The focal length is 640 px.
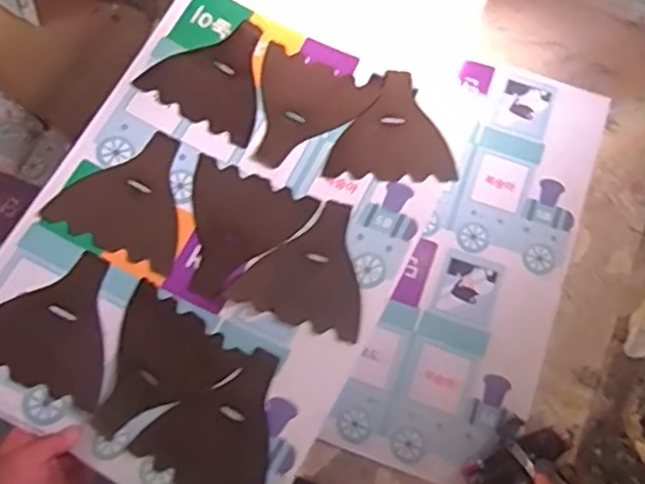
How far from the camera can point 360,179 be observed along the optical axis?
27.24 inches

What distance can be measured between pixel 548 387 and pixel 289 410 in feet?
0.986

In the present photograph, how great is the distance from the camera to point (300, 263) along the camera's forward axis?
26.26 inches

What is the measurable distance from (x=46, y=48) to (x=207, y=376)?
55.7 cm

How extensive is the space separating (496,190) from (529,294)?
0.134m

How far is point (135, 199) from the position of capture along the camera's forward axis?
27.40 inches

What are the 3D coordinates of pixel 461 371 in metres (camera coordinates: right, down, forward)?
(0.158, 0.146, 0.724)

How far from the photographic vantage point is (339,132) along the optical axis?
716 mm

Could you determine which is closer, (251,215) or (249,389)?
(249,389)

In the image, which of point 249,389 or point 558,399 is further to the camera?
point 558,399

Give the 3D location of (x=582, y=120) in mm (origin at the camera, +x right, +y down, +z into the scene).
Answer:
(329, -154, 790)

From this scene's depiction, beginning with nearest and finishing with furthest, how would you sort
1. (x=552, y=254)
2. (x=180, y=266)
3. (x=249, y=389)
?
(x=249, y=389) → (x=180, y=266) → (x=552, y=254)

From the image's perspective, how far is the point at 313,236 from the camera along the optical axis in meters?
0.675

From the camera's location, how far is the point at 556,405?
2.279ft

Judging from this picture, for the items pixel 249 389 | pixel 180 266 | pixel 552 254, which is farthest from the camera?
pixel 552 254

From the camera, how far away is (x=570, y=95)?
0.799 m

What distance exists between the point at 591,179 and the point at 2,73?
0.804 metres

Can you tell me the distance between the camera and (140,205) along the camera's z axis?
69.5 centimetres

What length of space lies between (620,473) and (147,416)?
1.603 feet

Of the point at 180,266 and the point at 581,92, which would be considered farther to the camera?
the point at 581,92

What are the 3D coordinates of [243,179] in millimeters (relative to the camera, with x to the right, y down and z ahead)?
(-85, -69, 708)

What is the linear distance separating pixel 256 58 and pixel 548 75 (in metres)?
0.377

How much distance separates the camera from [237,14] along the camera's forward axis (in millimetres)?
766
